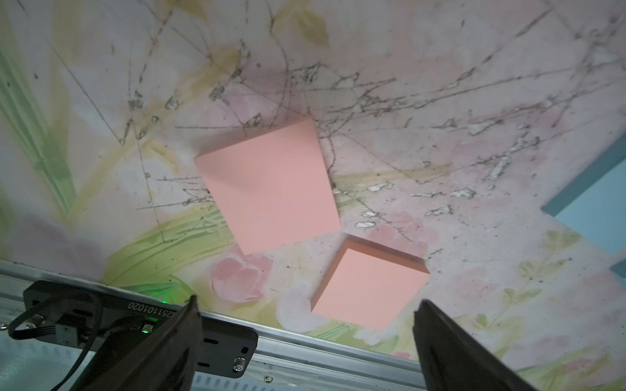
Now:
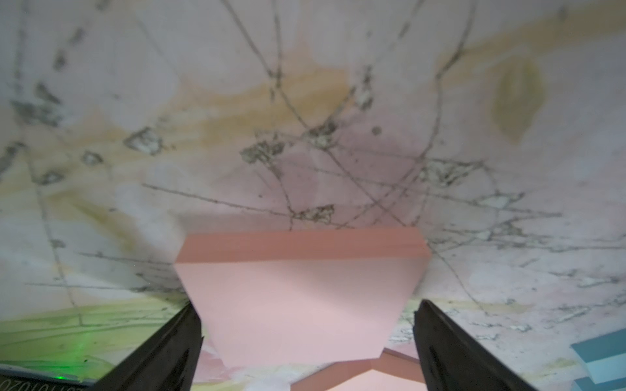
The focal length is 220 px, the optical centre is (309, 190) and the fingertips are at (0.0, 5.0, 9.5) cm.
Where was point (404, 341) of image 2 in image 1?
[372, 227]
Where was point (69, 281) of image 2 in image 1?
[154, 203]
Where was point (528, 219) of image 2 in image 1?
[376, 89]
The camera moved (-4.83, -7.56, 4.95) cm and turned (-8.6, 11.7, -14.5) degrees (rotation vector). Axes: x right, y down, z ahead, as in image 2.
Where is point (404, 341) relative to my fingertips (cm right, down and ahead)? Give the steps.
Match in image 1: (372, 227)
Lens distortion: small
Without the rotation = (372, 227) rotated by (8.6, -11.7, 14.5) degrees = (319, 202)
Disparity in y = 202 - 341 = -139 px
Pixels from centre = 202 - 190 = 12 px
Depth = (focal length * move down - pixels from centre * move ahead) / disparity = (220 * (-7.56) - 12 * 4.95) / (-139) = (-1663.2 - 59.4) / (-139) = -1722.6 / (-139) = 12.4 cm
Right of the camera ≈ 5.4 cm
Down from the camera ≈ 8.0 cm
Offset = (right, down, depth) - fingertips = (5.4, 8.0, 12.4) - (0.0, 5.0, 9.5) = (5.4, 3.0, 2.9) cm
Is that point where the fingertips would close? no
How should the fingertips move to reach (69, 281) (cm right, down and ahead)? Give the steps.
Match in image 1: (154, 203)
Lens distortion: small
Without the rotation = (154, 203) rotated by (8.6, -11.7, 14.5) degrees = (77, 115)
Disparity in y = 115 - 281 = -166 px
Pixels from centre = 115 - 190 = -75 px
Depth = (focal length * move down - pixels from centre * move ahead) / disparity = (220 * (-7.56) - (-75) * 4.95) / (-166) = (-1663.2 - (-371.25)) / (-166) = -1291.95 / (-166) = 7.8 cm
Right of the camera ≈ -8.5 cm
Down from the camera ≈ 3.0 cm
Offset = (right, down, depth) - fingertips = (-8.5, 3.0, 7.8) - (0.0, 5.0, 9.5) = (-8.5, -2.0, -1.7) cm
Is that point where the fingertips would close? no
